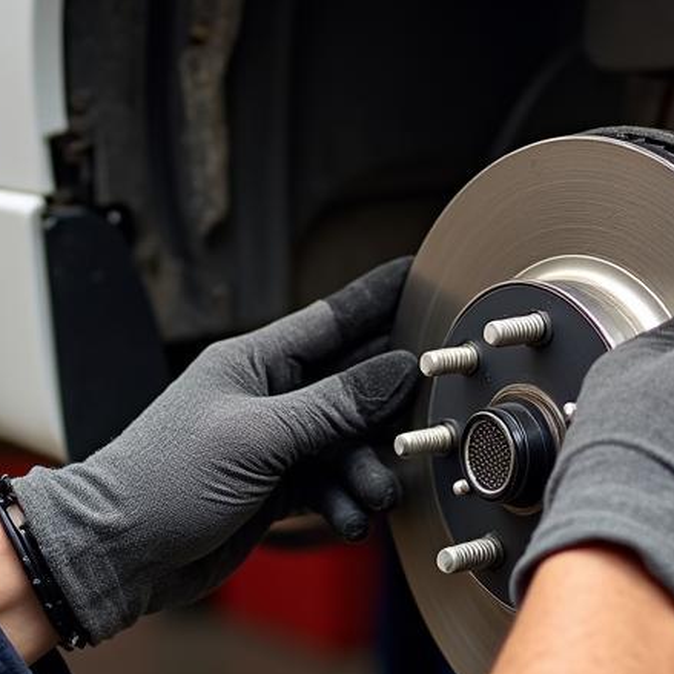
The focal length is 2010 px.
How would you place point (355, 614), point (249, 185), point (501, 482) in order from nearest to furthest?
point (501, 482) → point (249, 185) → point (355, 614)

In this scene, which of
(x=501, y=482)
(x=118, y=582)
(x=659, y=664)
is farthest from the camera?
(x=118, y=582)

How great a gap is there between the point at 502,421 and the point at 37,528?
0.89 ft

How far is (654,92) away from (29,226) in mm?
368

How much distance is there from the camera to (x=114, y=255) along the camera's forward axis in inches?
46.2

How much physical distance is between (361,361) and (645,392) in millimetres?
324

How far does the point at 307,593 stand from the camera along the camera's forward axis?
4635 millimetres

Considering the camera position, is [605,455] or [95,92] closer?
[605,455]

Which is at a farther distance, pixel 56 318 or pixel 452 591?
pixel 56 318

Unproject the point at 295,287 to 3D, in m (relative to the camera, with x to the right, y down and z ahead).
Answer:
(-0.03, -0.03, 1.27)

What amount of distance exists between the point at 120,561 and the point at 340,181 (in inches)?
13.3

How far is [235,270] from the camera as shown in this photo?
1.24 m

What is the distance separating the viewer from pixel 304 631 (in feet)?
15.4

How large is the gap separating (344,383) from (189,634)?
3.98 meters

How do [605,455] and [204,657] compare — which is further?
[204,657]

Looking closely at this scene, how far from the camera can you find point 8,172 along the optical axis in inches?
46.5

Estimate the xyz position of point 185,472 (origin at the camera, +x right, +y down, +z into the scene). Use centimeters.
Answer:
(-8, 7, 100)

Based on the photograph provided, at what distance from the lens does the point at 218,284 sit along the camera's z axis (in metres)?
1.24

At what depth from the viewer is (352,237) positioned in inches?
50.4

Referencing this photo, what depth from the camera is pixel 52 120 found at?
1.15m

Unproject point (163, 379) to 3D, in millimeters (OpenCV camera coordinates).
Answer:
(-103, 26, 1192)

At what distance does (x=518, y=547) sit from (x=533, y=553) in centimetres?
19

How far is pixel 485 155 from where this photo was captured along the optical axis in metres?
1.32
